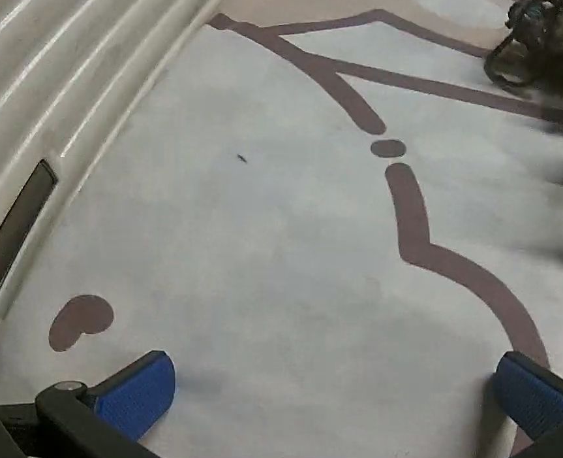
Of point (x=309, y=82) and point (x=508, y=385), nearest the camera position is point (x=508, y=385).
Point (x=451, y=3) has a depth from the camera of 277 millimetres.
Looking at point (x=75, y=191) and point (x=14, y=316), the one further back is point (x=75, y=191).
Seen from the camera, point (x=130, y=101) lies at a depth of 253 millimetres.
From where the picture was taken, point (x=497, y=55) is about 237 millimetres away.
